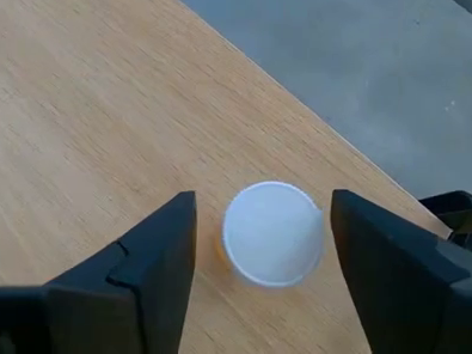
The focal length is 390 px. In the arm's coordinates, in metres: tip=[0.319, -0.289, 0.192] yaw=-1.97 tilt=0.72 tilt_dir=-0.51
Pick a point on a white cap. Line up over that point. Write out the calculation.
White cap: pixel (273, 233)
Going straight down, the gripper lands at: (271, 205)
Offset right in the image ≈ -0.003 m
Offset up in the image ≈ -0.009 m
Image right, in the arm's axes = (cos(yaw), sin(yaw)) = (cos(-1.97), sin(-1.97)) = (-0.389, -0.921)
Image up, in the arm's axes = (-sin(yaw), cos(yaw)) = (0.921, -0.389)
Move = offset right × image right + offset up × image up = -0.003 × (-0.389, -0.921) + (-0.009) × (0.921, -0.389) = (-0.007, 0.006) m
Goal = tip + move = (0.319, -0.289) + (-0.007, 0.006) = (0.312, -0.283) m
Length of the move = √((-0.007)² + 0.006²) = 0.009 m
Lined up already (within 0.02 m)? 0.009 < 0.02, so yes
